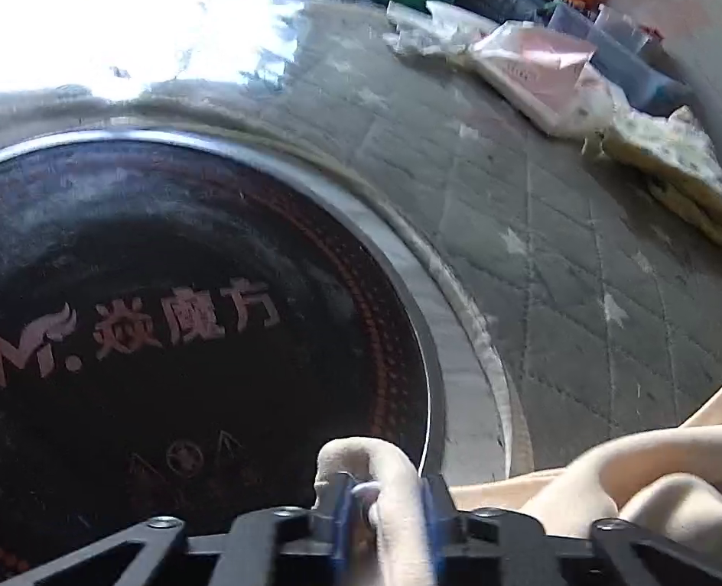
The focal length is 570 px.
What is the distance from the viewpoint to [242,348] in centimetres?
20.4

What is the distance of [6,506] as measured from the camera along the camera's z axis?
134 mm

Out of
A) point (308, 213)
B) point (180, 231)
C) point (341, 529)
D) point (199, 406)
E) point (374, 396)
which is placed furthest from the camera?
point (308, 213)

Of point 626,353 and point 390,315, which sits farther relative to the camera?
point 626,353

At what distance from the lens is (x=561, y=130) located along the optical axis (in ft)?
1.441

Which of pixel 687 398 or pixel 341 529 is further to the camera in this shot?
pixel 687 398

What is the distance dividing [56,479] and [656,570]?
15.7 cm

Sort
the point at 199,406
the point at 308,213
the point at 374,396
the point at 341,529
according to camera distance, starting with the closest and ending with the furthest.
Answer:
1. the point at 341,529
2. the point at 199,406
3. the point at 374,396
4. the point at 308,213

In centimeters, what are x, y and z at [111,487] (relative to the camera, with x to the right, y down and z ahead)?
(-7.6, 5.6, 15.1)

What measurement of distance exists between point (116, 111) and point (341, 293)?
0.511 feet

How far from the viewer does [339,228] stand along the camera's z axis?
269 millimetres

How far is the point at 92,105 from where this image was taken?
0.264 metres

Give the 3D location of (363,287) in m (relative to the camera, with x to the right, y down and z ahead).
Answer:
(0.001, -0.002, 0.248)

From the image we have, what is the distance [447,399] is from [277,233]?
10.4 cm

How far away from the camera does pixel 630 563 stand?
0.242 ft

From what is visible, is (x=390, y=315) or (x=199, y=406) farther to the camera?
(x=390, y=315)

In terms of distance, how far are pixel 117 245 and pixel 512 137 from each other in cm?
31.2

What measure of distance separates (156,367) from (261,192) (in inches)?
4.39

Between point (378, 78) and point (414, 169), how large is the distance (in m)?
0.114

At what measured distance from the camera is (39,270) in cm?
19.1

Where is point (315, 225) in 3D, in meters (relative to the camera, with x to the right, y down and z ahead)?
(-0.021, -0.032, 0.264)

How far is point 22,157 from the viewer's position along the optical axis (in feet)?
0.735

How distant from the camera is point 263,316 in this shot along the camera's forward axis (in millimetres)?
217
